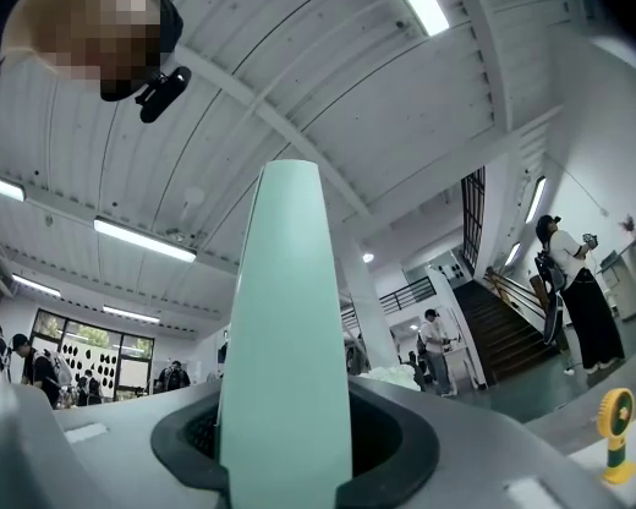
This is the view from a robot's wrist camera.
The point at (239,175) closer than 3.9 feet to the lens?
No
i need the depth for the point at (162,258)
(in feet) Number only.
7.1
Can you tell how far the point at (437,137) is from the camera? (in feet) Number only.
5.6
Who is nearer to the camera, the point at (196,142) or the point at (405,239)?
point at (196,142)
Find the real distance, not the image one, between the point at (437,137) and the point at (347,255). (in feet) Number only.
5.5
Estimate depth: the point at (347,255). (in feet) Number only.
7.3
